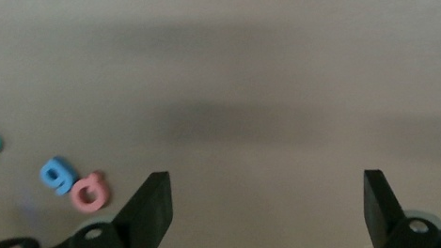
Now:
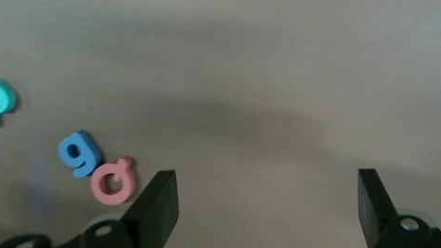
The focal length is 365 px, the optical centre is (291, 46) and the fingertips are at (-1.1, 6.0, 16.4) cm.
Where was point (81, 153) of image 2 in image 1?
[59, 175]
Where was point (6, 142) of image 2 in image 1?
out of view
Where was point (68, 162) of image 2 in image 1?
[49, 184]
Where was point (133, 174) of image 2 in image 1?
[105, 184]
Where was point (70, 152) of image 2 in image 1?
[50, 175]
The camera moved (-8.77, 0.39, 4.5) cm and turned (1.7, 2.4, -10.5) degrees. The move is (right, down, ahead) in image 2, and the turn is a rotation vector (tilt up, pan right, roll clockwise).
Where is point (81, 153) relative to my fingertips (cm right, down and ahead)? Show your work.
In image 1: (59, 175)
Lens distortion: small
With the camera's turn undone = (59, 175) rotated by (-1.7, -2.4, 10.5) degrees = (13, 143)
Disparity in x = 13 - 81 = -68 px
Pixels from centre = 13 - 291 = -278 px
Depth = (focal length · move right - pixels from centre · move ahead) / disparity = (365 · (-8.77) - (-278) · 4.5) / (-68) = (-3201.05 - (-1251)) / (-68) = -1950.05 / (-68) = 28.7 cm
Right of the camera ≈ -16.7 cm
Down from the camera ≈ 8.5 cm
From the fingertips = (right, down, depth) - fingertips = (-16.7, 8.5, 28.7) - (-1.1, 6.0, 16.4) = (-15.6, 2.5, 12.3) cm
Would closing now pinch that exact spot? no
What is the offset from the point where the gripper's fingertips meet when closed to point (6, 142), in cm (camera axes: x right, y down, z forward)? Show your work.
In image 1: out of view, so can't triangulate
Depth ≈ 28.9 cm
Right of the camera ≈ -22.9 cm
Down from the camera ≈ 7.7 cm
From the fingertips = (right, down, depth) - fingertips = (-22.9, 7.7, 28.9) - (-1.1, 6.0, 16.4) = (-21.8, 1.7, 12.5) cm
Would closing now pinch that exact spot? no
